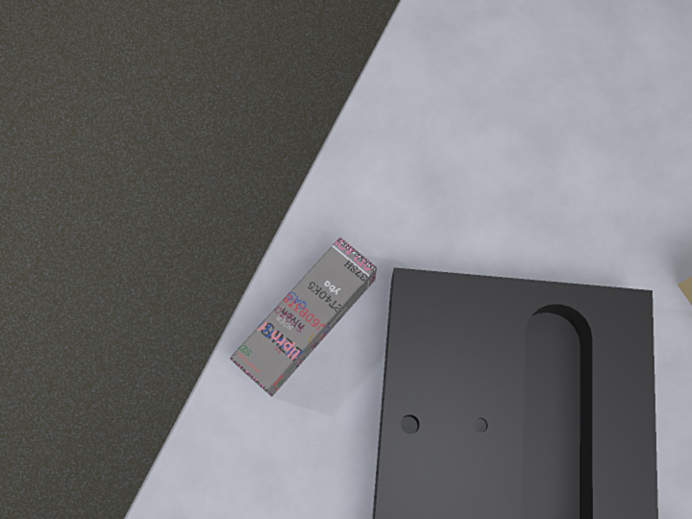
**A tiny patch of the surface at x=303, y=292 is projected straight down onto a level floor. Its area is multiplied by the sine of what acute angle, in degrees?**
Approx. 90 deg

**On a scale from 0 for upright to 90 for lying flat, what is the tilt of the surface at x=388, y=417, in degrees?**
Approx. 90 deg

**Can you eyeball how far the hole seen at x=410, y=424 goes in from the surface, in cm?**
Approx. 1.8 cm

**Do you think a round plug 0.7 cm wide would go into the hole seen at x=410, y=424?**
Yes

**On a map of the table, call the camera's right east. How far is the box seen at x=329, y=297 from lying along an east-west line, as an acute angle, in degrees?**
Approx. 49 deg

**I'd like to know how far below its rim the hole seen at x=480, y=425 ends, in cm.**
Approx. 0.5 cm

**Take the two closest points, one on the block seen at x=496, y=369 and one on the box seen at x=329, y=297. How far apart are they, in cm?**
Approx. 1.2 cm

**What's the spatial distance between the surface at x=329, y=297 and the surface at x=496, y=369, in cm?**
Approx. 12.5 cm

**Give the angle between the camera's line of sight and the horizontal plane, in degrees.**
Approx. 74 deg

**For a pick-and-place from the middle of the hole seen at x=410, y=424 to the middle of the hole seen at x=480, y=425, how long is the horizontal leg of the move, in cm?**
Approx. 4.7 cm

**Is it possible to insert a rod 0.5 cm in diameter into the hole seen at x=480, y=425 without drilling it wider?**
Yes

